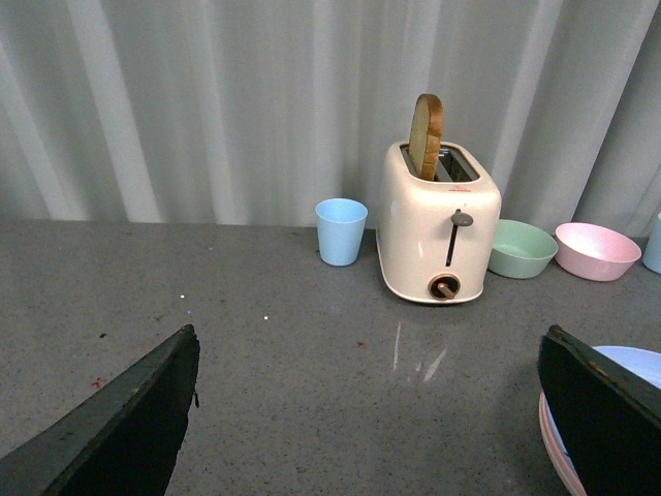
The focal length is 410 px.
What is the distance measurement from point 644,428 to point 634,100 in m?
0.739

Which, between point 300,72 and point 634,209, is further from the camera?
point 634,209

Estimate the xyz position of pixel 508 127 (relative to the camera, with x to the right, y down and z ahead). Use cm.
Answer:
(27.8, -19.7, 63.8)

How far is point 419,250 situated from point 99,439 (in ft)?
1.535

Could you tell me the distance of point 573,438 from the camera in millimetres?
87

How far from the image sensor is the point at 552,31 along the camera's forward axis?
22.69 inches

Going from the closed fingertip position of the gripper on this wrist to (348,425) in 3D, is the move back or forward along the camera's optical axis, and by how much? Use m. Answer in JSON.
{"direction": "forward", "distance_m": 0.294}

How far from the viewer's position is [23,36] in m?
0.578

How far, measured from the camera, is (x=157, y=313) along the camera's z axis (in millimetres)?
529

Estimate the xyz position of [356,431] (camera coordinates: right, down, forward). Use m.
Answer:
(0.025, 0.168, 0.390)

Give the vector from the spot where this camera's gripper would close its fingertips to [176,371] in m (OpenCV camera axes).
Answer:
(-0.040, 0.003, -0.018)

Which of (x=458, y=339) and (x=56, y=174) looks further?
(x=56, y=174)

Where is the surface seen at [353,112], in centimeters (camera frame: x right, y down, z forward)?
(3.8, -22.7, 66.0)

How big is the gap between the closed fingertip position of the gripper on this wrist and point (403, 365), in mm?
385

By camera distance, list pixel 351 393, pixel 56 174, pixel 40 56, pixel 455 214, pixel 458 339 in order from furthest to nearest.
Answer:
pixel 56 174 > pixel 40 56 > pixel 458 339 > pixel 455 214 > pixel 351 393

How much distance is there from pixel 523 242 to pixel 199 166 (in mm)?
563

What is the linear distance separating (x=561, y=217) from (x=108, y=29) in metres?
0.764

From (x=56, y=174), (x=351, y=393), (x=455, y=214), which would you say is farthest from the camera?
(x=56, y=174)

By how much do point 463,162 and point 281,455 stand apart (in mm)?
444

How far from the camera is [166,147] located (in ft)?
2.249

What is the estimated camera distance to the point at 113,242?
682 mm

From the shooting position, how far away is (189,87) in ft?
2.060

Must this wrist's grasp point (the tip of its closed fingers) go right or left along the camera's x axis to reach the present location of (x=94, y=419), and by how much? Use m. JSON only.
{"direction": "left", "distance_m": 0.047}

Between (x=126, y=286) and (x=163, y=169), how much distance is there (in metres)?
0.224

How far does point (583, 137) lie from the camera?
632mm

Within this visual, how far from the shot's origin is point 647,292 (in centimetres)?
59.9
